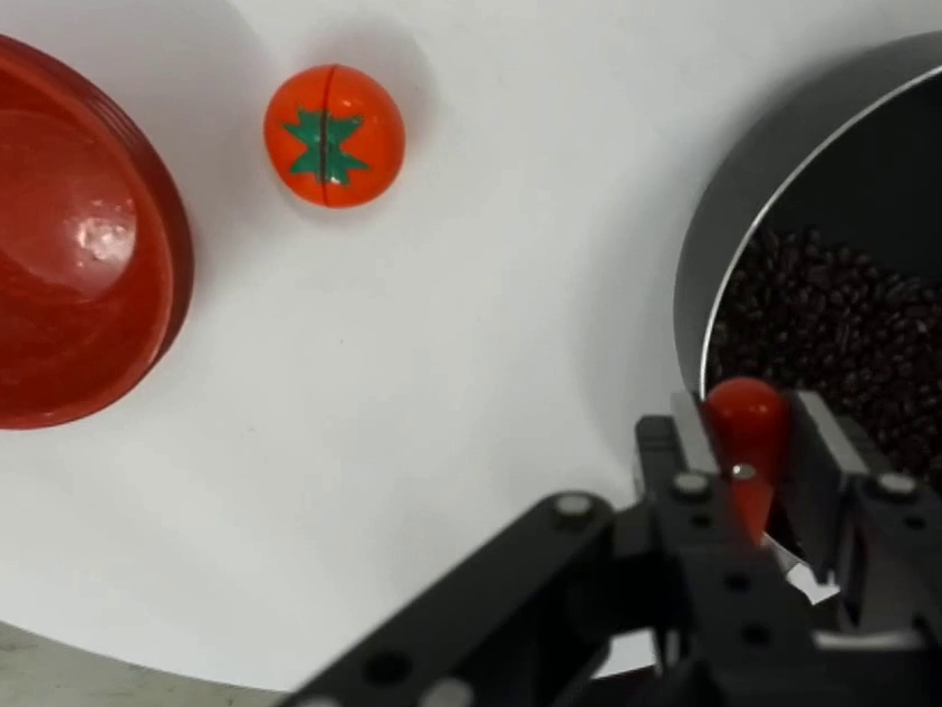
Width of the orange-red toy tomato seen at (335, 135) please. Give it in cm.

5.6 centimeters

